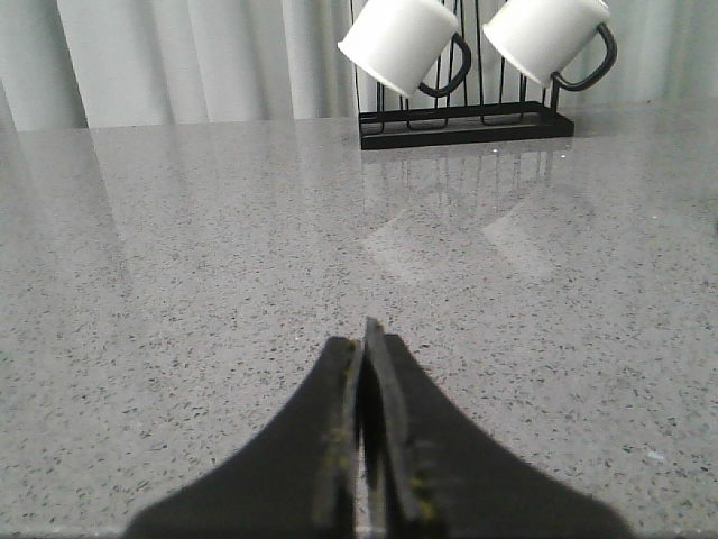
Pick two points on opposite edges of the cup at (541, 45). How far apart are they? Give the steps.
Real size ≈ 11.2 cm
Edges: (494, 45), (616, 45)
Size in the image = 616 − 494 = 122 px
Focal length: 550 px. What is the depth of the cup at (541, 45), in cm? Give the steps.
Distance from the camera = focal length × real size / size in the image = 550 × 11.2 / 122 = 50.5 cm
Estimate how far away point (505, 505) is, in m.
0.060
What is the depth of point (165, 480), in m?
0.197
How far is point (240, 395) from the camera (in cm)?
23.6
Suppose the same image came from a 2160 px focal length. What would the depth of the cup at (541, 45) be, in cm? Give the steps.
Distance from the camera = focal length × real size / size in the image = 2160 × 11.2 / 122 = 198.3 cm
